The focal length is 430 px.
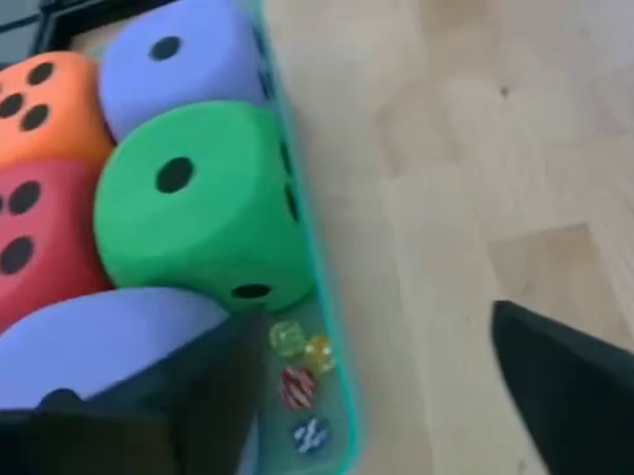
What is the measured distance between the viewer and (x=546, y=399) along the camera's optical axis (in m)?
0.08

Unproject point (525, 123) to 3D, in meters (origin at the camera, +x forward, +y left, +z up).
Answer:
(0.221, -0.111, 0.061)

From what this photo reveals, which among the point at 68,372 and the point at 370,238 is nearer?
the point at 68,372

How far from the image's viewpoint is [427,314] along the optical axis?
0.19 m

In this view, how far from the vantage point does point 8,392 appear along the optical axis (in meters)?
0.14

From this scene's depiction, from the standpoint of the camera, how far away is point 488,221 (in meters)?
0.20

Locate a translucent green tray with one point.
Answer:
(326, 329)

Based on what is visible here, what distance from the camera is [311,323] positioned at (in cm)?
20.5

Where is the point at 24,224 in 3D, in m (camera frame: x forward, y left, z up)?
(0.170, 0.112, 0.005)

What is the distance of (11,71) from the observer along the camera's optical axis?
0.22 metres

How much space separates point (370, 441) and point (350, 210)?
11.3 centimetres

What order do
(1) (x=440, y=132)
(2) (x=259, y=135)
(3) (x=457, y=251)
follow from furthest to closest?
(1) (x=440, y=132)
(3) (x=457, y=251)
(2) (x=259, y=135)

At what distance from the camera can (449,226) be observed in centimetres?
21.0

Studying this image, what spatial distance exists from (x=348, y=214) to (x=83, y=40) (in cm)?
29.5

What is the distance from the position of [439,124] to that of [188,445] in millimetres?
215

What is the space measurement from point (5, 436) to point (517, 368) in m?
0.09

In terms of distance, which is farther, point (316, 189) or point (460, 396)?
point (316, 189)

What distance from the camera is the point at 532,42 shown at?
241 mm
